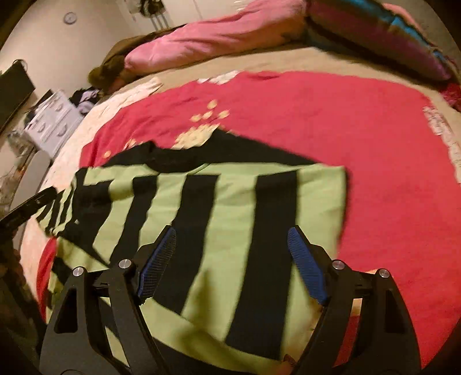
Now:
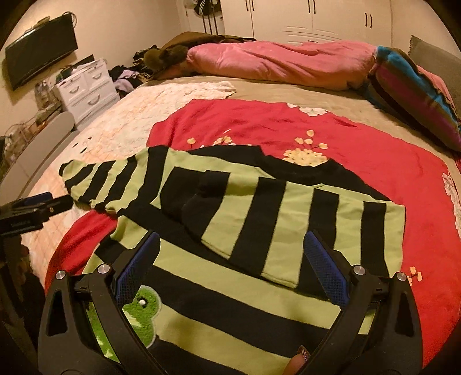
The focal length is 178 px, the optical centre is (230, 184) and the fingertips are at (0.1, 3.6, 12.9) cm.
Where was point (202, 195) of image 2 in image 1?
[94, 207]
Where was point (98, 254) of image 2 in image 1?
[56, 273]
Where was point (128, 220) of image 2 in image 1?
[63, 240]
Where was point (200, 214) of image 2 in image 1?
[91, 226]
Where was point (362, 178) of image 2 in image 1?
[267, 141]
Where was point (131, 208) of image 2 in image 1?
[66, 229]
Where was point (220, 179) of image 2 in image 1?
[104, 189]
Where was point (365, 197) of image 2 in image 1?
[265, 167]
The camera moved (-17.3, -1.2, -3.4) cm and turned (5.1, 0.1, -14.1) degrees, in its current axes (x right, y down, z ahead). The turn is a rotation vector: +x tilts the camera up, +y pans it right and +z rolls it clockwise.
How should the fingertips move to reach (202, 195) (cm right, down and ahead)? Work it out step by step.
In image 1: (94, 207)
Lens distortion: too large to triangulate
Depth ≈ 25.1 cm
Right of the camera = (x - centre x) × depth / focal length = (202 - 230) × 25.1 / 178 = -3.9 cm
Down from the camera = (y - centre y) × depth / focal length = (195 - 184) × 25.1 / 178 = 1.6 cm
From the fingertips = (right, down, depth) - fingertips = (-3.9, 1.6, 25.1) - (0.1, 3.6, 12.9) = (-4.0, -2.0, 12.2) cm
If I closed now, would that point be between the fingertips? no
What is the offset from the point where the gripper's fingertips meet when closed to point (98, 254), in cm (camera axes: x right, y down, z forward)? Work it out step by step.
In image 1: (56, 273)
Lens distortion: too large to triangulate
Depth ≈ 19.6 cm
Right of the camera ≈ -19.7 cm
Down from the camera ≈ 10.5 cm
From the fingertips = (right, down, depth) - fingertips = (-19.7, 10.5, 19.6) - (0.1, 3.6, 12.9) = (-19.8, 6.9, 6.7) cm
If I closed now, would that point be between the fingertips? no
